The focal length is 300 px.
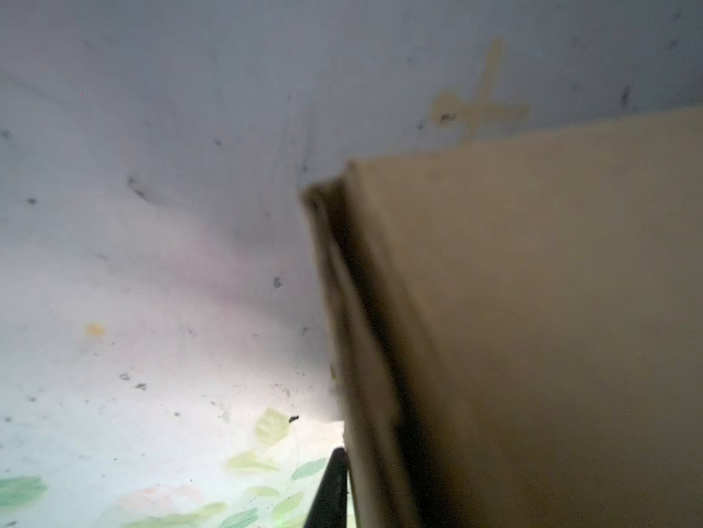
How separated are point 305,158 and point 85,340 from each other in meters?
0.080

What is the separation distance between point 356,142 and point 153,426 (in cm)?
12.4

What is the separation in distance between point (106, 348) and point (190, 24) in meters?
0.084

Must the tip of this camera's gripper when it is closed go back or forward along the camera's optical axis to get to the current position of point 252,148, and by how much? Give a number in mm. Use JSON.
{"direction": "back", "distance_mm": 24}

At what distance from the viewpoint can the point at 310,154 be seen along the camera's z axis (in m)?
0.069

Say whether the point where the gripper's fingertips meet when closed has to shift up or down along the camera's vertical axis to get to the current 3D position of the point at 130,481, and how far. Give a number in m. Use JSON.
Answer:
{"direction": "down", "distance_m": 0.037}

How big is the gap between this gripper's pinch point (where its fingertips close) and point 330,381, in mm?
34

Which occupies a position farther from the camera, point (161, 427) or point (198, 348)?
point (161, 427)

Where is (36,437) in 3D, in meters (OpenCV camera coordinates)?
(-0.114, 0.058, 0.106)

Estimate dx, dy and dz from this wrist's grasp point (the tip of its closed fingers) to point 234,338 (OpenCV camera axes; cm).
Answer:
(-4.0, -3.5, 0.7)

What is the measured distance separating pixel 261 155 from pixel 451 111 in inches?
1.71

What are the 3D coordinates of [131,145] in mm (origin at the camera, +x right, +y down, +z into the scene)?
(-44, -22, 62)

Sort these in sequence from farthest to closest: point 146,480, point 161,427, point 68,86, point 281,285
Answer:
point 146,480, point 161,427, point 281,285, point 68,86

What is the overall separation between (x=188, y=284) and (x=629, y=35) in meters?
0.118

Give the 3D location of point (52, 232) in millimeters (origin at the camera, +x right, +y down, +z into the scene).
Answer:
(-66, -6, 68)

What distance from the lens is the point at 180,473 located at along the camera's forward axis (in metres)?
0.139

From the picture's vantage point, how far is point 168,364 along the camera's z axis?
9.7 centimetres

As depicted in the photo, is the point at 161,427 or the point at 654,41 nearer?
the point at 654,41

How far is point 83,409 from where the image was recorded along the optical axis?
4.01 inches

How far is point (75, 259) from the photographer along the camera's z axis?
73 millimetres

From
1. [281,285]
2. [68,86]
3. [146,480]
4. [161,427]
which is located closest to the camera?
[68,86]

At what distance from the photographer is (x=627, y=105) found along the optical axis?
76 millimetres

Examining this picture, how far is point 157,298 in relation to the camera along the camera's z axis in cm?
8.2

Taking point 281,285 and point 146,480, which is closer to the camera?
point 281,285

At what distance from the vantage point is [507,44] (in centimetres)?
6.4

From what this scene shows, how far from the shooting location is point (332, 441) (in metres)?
0.149

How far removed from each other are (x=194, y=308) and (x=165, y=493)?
0.127 metres
